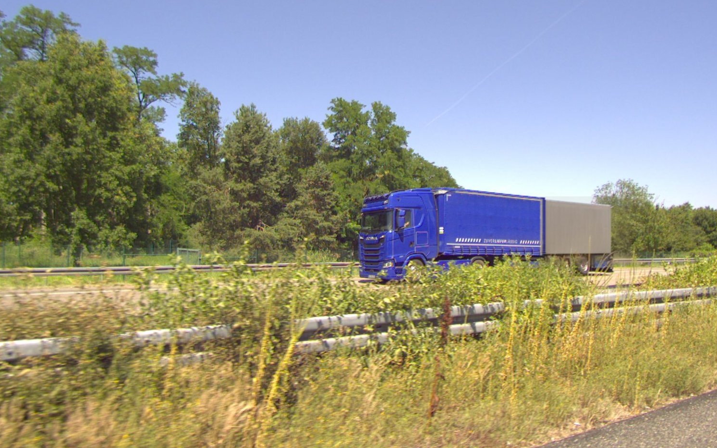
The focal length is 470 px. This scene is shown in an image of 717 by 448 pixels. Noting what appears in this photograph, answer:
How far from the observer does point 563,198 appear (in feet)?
85.4

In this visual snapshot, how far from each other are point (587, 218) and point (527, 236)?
17.4 feet

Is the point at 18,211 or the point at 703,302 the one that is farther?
the point at 18,211

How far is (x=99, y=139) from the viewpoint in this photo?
89.8 feet

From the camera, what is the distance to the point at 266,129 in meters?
52.9

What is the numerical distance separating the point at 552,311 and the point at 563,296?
0.82 feet

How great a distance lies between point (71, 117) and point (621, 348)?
30.7m

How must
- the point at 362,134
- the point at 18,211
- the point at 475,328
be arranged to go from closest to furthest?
the point at 475,328
the point at 18,211
the point at 362,134

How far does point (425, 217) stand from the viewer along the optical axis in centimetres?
2038

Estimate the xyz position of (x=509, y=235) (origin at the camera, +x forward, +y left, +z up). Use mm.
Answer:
(23472, -7278, -553)

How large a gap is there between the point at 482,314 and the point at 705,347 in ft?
9.23

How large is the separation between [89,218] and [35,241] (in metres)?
16.1

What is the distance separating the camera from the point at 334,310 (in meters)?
4.16

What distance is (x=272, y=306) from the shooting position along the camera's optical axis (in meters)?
3.71

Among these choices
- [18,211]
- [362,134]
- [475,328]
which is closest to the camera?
[475,328]

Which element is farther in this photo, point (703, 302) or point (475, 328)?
point (703, 302)

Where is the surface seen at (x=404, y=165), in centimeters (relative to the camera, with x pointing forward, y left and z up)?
(7638, -715, 891)

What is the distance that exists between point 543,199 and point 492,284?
71.0ft

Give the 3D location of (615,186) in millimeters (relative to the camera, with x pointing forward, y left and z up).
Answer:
(80282, -41899, 5890)

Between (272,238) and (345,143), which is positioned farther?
(345,143)

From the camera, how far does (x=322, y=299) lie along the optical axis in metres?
4.01

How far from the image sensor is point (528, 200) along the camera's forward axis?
2453cm

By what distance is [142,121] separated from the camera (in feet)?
164
